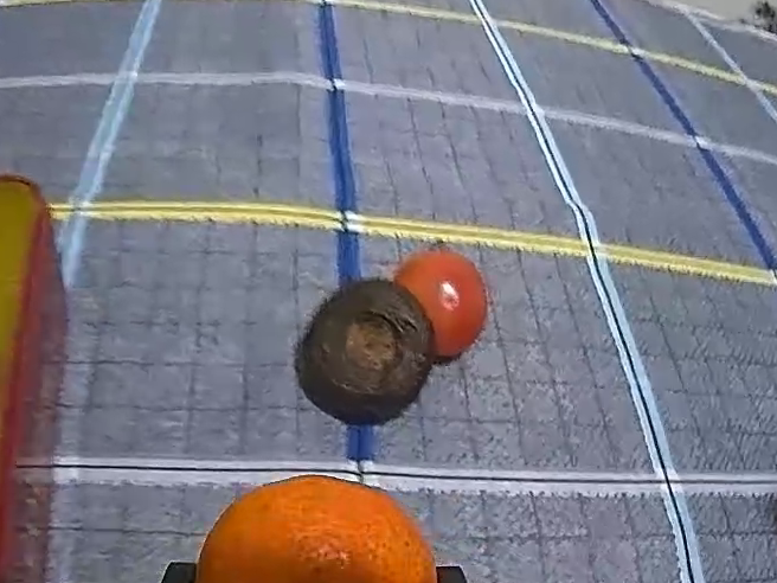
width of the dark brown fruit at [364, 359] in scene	0.038 metres
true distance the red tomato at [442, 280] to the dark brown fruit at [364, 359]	0.039 metres
